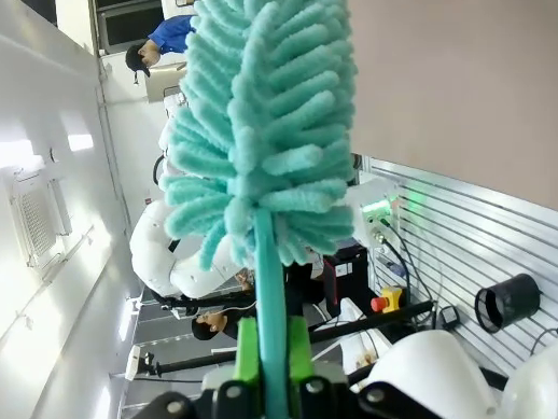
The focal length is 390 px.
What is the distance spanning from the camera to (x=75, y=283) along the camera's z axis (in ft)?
11.10

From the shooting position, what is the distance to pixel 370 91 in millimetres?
767

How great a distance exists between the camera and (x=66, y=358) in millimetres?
2749

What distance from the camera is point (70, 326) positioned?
3.01 m

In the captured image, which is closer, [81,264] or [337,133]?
[337,133]

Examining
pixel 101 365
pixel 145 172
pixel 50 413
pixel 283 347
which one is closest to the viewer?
pixel 283 347

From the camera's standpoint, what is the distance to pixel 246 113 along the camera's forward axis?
12.2 centimetres

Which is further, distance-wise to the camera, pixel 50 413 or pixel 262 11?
pixel 50 413

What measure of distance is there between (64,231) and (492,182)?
3614 mm

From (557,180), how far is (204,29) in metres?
0.41

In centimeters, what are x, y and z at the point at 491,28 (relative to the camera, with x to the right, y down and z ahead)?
(26.9, -23.0, 40.2)

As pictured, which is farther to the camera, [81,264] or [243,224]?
[81,264]

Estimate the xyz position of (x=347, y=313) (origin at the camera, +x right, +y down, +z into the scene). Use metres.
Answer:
(0.227, 0.339, 1.228)

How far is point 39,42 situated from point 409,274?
403.4cm

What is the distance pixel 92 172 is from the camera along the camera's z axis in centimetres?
460.6

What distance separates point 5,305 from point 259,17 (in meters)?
2.70

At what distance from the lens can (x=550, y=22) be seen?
30.9 centimetres

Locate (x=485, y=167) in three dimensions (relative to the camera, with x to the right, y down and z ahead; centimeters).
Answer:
(28.6, -6.2, 48.6)

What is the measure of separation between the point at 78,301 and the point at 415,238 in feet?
11.13

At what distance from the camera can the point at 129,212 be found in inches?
238.71

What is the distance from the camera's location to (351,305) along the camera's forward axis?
121.9 centimetres

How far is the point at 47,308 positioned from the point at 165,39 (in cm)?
227.0

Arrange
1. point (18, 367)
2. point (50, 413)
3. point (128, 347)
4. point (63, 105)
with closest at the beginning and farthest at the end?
point (18, 367) < point (50, 413) < point (63, 105) < point (128, 347)
